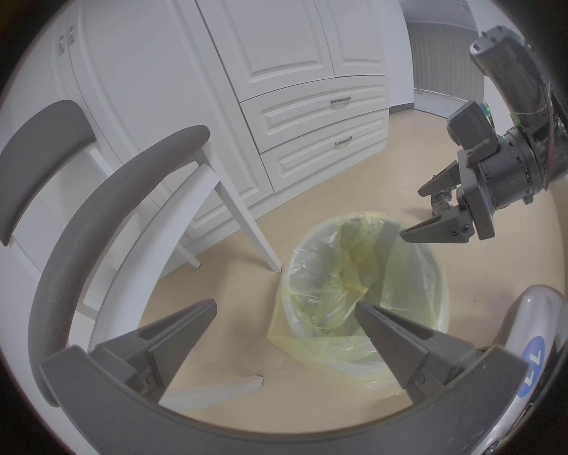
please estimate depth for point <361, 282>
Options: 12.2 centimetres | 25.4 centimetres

25.4 centimetres

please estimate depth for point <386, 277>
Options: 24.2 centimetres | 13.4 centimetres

24.2 centimetres

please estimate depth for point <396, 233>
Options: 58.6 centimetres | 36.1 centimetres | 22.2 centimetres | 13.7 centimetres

22.2 centimetres

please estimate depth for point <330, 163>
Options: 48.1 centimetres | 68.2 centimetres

68.2 centimetres

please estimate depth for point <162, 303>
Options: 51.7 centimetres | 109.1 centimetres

51.7 centimetres

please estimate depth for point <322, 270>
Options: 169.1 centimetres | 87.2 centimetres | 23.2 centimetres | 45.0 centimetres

23.2 centimetres

